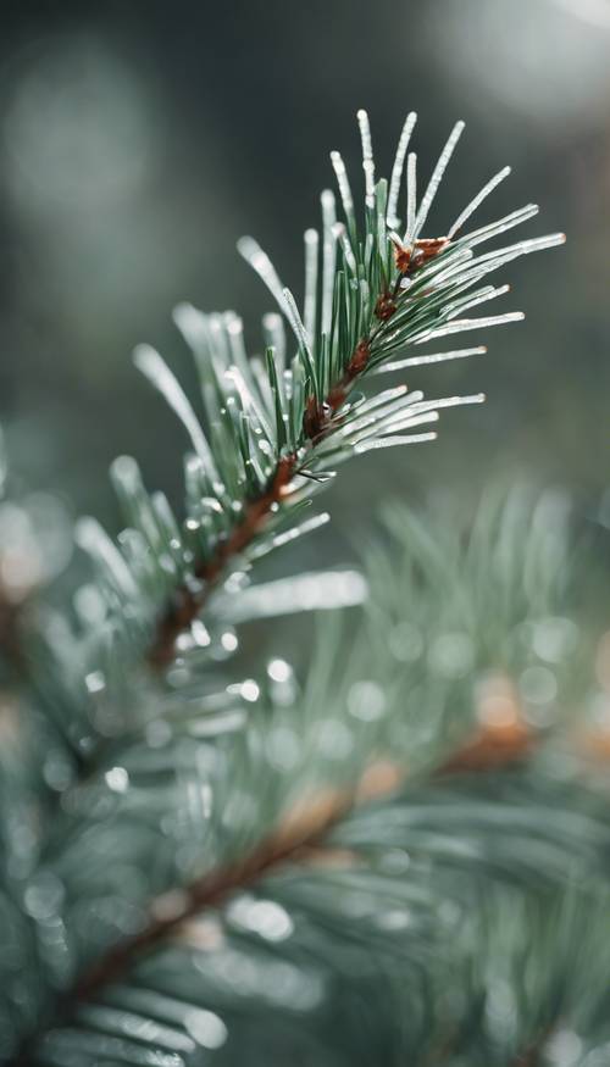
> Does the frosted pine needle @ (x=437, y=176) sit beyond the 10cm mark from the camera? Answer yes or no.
yes
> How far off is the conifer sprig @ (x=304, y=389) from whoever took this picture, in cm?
The depth is 22.2cm.
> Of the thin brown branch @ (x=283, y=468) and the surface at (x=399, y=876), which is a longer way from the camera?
The surface at (x=399, y=876), it's more distant.
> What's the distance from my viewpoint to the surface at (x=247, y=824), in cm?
It's about 31.3cm away.
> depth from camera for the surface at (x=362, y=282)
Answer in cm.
It's 21.8cm away.
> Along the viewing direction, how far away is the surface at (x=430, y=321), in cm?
It's about 21.9cm away.
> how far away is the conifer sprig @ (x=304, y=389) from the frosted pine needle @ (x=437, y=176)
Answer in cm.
Best guess: 3.6cm.
